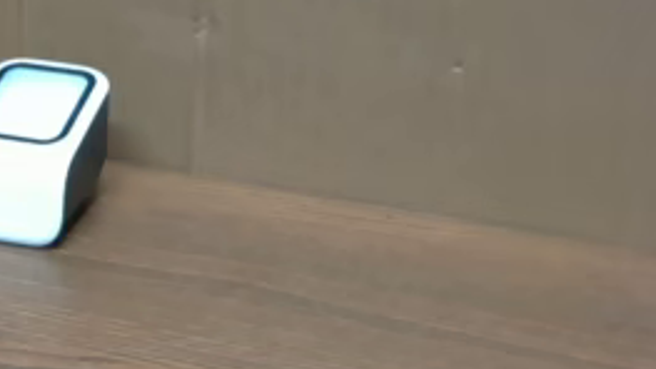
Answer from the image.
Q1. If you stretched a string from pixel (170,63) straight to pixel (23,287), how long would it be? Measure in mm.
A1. Estimated: 232 mm.

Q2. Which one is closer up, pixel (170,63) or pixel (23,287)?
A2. Pixel (23,287) is closest.

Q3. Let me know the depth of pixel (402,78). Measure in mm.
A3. I'd estimate 609 mm.

